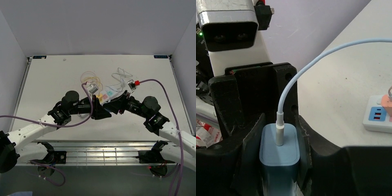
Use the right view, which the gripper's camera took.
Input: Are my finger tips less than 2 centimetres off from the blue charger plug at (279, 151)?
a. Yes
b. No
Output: b
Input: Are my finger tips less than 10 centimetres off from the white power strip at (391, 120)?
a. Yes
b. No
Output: b
